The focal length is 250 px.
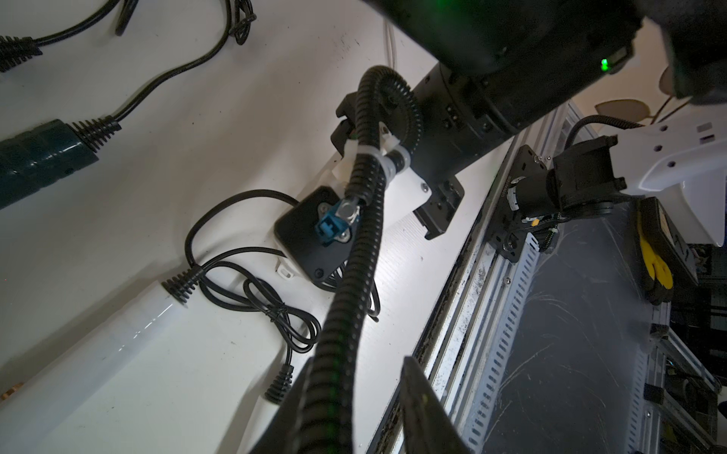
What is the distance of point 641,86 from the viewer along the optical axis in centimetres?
49.0

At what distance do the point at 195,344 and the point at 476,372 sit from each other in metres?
0.340

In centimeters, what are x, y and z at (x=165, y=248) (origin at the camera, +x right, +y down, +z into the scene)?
(-17.4, 1.8, 22.5)

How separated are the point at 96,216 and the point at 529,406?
563 millimetres

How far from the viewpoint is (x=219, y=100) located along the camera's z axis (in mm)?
260

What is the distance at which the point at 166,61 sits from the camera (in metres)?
0.245

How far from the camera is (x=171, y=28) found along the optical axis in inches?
9.87

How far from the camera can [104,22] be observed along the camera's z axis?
22.9 cm

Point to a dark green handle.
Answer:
(39, 157)

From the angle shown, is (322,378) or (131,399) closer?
(322,378)

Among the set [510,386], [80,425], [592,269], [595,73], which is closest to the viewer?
[595,73]

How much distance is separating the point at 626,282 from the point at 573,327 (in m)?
0.223

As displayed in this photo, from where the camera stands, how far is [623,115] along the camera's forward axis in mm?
529

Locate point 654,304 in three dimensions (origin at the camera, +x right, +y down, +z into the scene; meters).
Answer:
(0.656, 0.163, 0.566)

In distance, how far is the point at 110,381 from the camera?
0.199 meters

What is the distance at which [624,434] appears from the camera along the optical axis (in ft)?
1.520

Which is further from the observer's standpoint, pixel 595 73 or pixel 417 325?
pixel 417 325

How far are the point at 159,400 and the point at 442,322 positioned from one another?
0.307m
